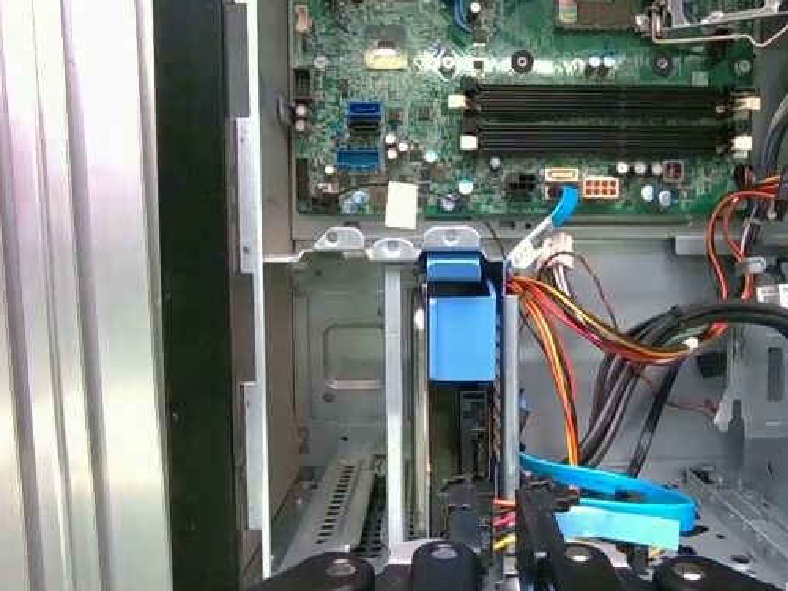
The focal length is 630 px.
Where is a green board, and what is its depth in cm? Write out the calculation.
Position in the image: (407, 32)
Opposite edges: (293, 58), (752, 58)
Apparent size = 752 − 293 = 459 px
Real size ≈ 24.3 cm
Depth = focal length × real size / apparent size = 630 × 24.3 / 459 = 33.4 cm
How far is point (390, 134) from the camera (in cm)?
31.8
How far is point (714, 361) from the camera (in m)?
0.35
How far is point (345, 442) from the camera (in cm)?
34.9
